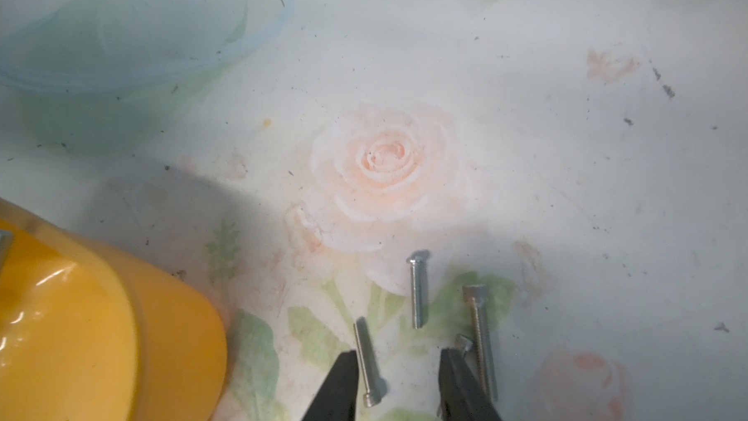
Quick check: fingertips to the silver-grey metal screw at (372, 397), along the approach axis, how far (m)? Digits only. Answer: 0.02
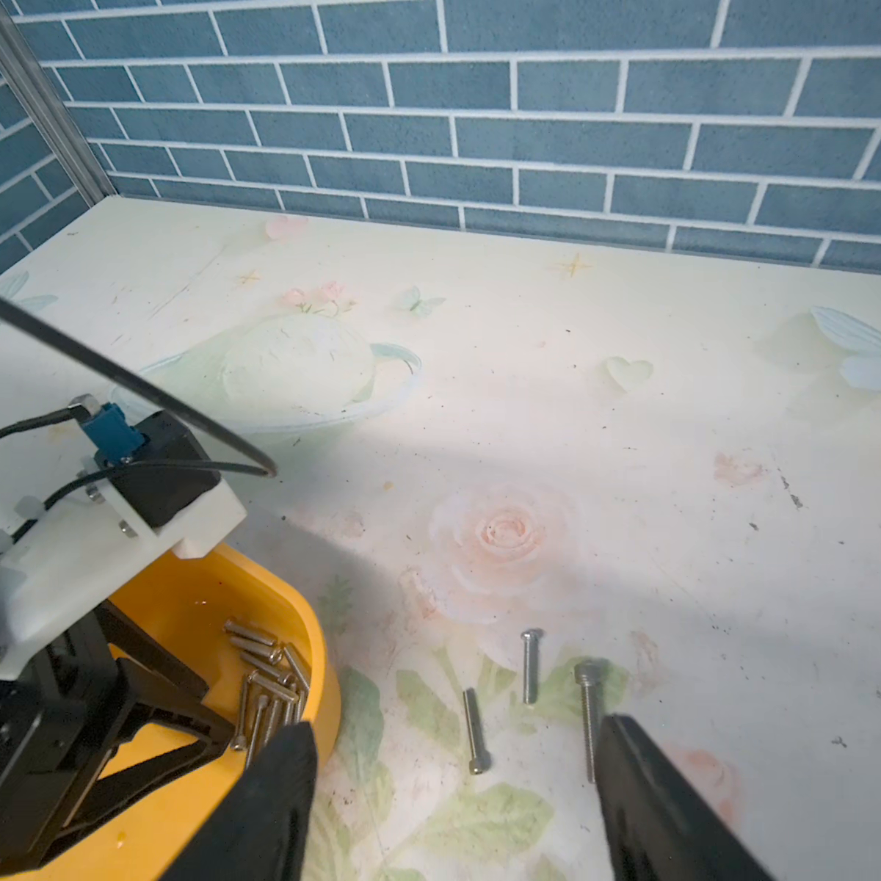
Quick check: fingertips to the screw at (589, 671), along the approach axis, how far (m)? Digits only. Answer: 0.12
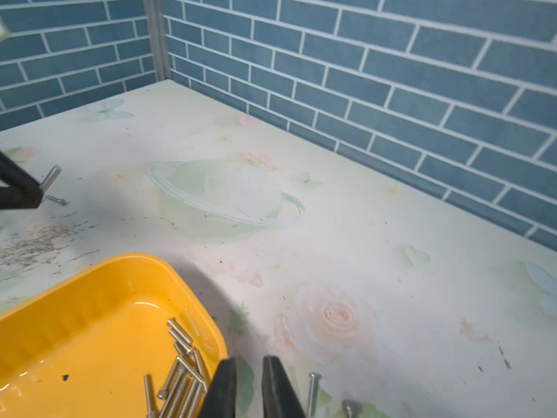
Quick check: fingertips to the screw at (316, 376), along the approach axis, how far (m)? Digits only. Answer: 0.10
